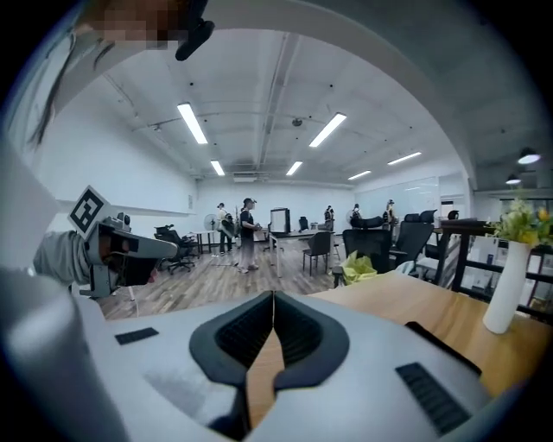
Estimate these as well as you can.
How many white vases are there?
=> One
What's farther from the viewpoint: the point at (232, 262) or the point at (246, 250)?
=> point at (232, 262)
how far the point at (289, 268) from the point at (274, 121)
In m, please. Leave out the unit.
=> 3.36
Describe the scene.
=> A wide-angle view from a gripper shows a bright, open office-like room with white walls, a wood-look floor and long ceiling lights. Several people stand in the background among desks and dark chairs. A wooden table with a white vase of flowers is on the right, and another device with a black-and-white square marker is on the left.
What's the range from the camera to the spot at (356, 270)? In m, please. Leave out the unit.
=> 1.10
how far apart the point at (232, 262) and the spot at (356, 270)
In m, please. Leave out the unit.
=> 2.80
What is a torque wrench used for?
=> It tightens bolts or nuts to a specific torque.
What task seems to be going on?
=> Someone holding grippers, perhaps recording a demonstration
